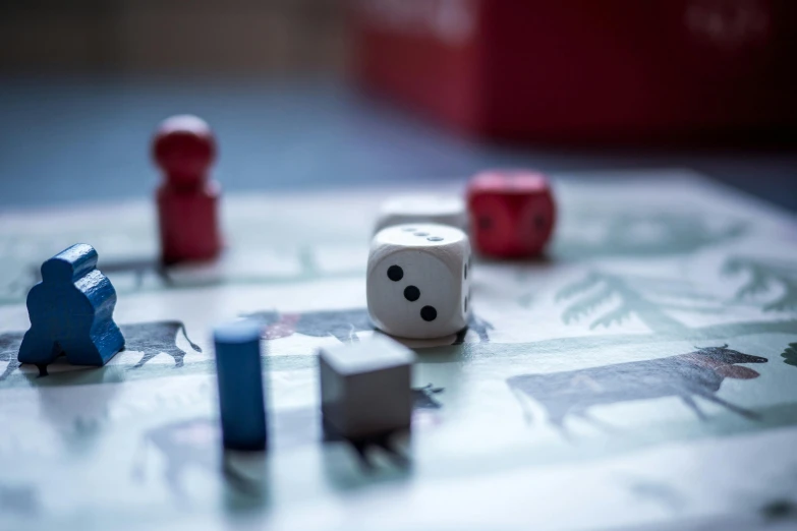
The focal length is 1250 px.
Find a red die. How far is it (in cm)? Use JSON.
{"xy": [510, 213], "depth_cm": 21.6}
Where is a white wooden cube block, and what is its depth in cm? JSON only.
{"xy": [366, 387], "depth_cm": 15.0}
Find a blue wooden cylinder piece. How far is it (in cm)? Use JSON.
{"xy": [240, 385], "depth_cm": 14.8}
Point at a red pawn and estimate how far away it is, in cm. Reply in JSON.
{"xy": [186, 190], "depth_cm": 21.7}
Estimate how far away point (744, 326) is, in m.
0.18
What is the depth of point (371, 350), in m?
0.15
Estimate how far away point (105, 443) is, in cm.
15.0
